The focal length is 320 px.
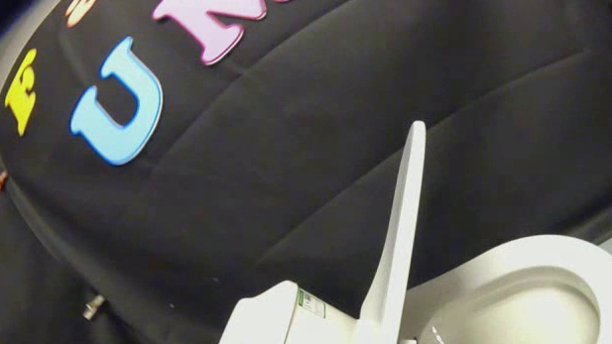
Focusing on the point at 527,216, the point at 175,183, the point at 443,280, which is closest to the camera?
the point at 443,280

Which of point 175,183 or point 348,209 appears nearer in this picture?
point 348,209

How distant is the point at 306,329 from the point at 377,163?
416mm

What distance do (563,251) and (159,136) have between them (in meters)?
0.894

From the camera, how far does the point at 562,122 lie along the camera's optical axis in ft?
1.877

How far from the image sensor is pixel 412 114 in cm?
64.9

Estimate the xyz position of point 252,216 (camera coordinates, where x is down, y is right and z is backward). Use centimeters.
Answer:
(11.8, -13.4, -78.9)

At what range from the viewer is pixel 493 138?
0.624 metres

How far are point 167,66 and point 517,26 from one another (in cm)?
77.9

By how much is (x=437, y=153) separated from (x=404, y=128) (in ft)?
0.318

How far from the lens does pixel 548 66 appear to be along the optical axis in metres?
0.542

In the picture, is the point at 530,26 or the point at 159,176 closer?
the point at 530,26

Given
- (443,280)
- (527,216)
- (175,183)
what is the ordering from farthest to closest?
(175,183) → (527,216) → (443,280)

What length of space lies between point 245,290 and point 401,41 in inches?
32.36

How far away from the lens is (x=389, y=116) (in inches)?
25.98

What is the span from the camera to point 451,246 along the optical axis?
722 mm

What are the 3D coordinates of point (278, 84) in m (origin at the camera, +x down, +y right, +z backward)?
(-0.215, -0.070, -0.681)

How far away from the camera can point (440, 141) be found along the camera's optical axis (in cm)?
65.2

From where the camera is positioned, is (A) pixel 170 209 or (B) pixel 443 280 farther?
(A) pixel 170 209

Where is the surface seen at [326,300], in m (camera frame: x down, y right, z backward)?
(0.406, 0.044, -0.840)

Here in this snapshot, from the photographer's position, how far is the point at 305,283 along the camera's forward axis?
2.723 ft

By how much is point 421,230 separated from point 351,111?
0.358 meters

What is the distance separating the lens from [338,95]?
666 millimetres
